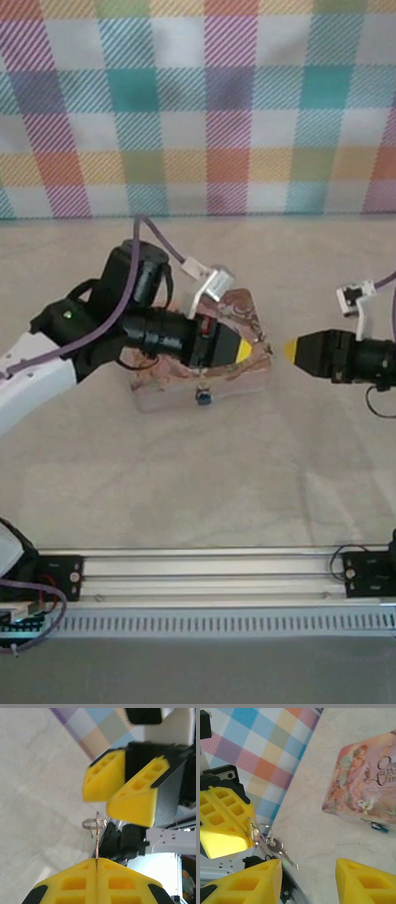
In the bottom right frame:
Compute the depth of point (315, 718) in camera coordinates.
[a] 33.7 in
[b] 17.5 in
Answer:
a
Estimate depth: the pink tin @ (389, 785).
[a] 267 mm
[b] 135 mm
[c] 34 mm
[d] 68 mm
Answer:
a
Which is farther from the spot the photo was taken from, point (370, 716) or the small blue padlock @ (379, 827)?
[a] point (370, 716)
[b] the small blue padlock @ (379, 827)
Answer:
a
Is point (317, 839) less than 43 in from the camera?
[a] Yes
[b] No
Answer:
a
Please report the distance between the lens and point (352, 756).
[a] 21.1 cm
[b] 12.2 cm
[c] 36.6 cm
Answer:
c
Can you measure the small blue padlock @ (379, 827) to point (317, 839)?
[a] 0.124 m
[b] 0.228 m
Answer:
b
